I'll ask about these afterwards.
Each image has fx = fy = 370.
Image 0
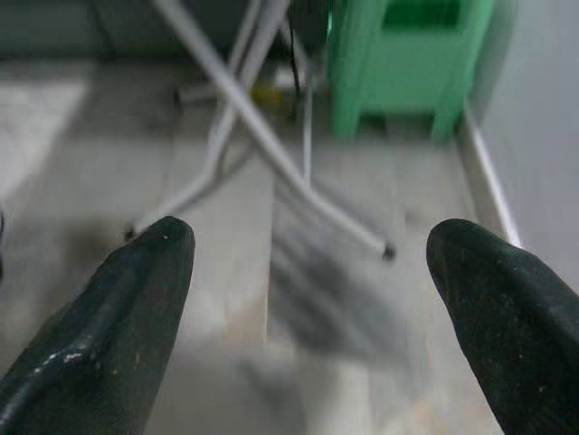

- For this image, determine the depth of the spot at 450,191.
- approximately 0.914 metres
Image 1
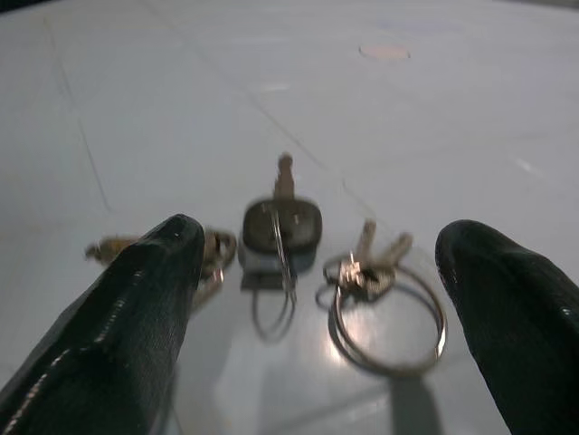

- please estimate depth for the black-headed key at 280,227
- approximately 0.146 metres
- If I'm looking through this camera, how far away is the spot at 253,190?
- approximately 0.179 metres
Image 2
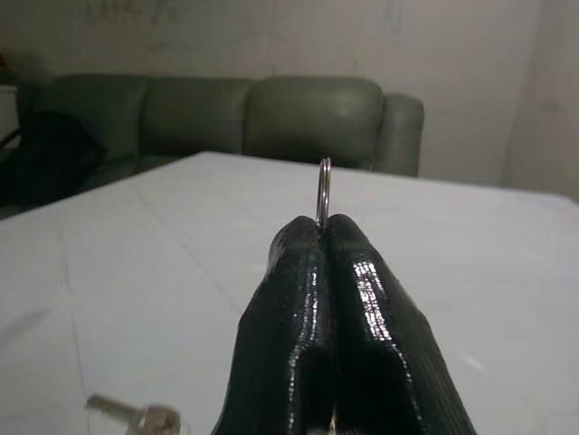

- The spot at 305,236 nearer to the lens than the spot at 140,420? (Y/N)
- Y
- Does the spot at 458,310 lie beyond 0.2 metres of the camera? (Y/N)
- Y
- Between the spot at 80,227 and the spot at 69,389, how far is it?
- approximately 0.269 metres
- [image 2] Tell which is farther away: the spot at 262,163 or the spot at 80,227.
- the spot at 262,163
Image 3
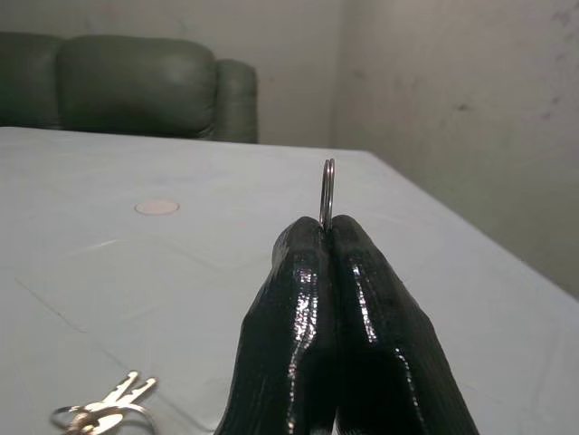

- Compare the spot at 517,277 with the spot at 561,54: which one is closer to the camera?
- the spot at 517,277
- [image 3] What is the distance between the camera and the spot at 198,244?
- approximately 0.359 metres
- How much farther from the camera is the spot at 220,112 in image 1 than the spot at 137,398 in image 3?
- 0.048 metres
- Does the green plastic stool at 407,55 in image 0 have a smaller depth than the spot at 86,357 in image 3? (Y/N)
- N
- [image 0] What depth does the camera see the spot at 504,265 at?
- approximately 0.070 metres
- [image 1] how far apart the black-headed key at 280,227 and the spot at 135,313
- approximately 0.088 metres
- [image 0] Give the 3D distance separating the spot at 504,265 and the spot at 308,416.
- approximately 0.692 metres
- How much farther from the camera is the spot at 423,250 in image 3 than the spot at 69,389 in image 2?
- 0.176 metres
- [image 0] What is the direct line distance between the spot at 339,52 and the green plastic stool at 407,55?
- approximately 0.166 metres
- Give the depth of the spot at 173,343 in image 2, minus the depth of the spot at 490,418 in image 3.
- 0.052 metres
